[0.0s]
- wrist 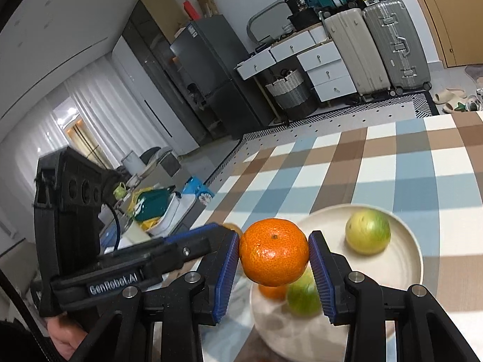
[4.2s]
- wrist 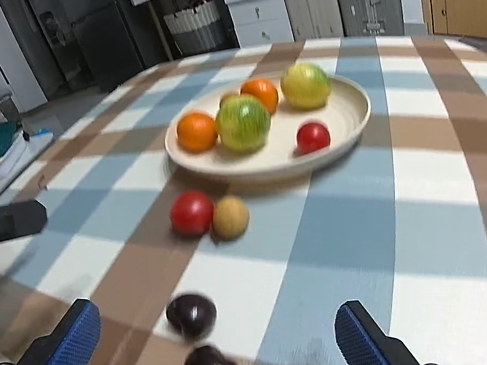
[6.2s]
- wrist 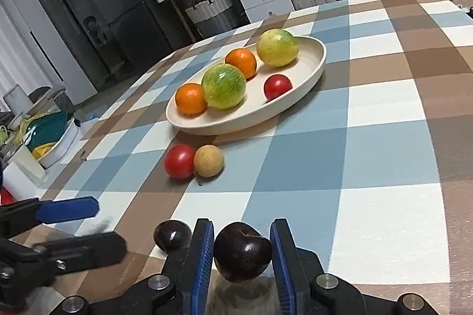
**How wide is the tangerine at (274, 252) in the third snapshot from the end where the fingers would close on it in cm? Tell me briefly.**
Around 4.0 centimeters, I'd say.

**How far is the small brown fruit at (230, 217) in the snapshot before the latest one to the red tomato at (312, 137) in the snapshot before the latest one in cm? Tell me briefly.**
9.6 centimeters

